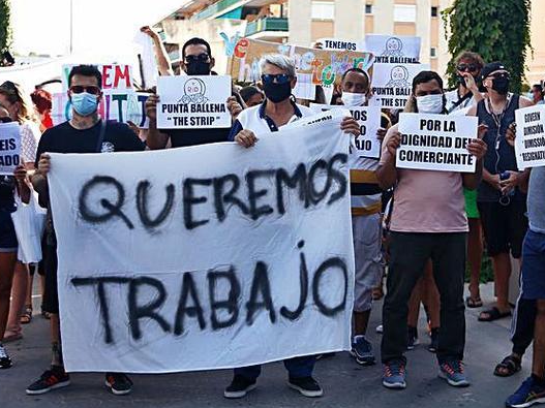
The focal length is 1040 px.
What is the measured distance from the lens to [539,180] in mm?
5883

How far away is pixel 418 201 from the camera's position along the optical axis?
6388 millimetres

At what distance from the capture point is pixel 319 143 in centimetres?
638

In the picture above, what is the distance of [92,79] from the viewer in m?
6.36

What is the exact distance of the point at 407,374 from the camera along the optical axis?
678cm

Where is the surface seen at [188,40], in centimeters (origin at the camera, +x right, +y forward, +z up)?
(-62, 765, 121)

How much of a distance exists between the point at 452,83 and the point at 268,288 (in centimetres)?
524

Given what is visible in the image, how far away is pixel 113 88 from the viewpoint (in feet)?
37.5

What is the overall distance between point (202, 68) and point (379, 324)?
2.49 m

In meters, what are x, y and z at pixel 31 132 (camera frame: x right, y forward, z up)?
(-1.79, 7.74, 0.53)

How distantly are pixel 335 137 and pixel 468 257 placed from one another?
2.81 meters

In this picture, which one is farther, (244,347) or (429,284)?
(429,284)

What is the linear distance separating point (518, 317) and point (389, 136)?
1391mm

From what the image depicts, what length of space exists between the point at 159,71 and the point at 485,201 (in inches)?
127

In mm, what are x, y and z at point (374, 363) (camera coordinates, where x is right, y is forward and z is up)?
(694, 7028, -1079)

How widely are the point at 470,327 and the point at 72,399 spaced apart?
3270 millimetres

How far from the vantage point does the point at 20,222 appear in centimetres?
705

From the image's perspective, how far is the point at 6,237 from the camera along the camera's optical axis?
6.93 m

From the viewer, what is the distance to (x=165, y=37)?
28.4 metres

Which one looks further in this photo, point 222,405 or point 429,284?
point 429,284
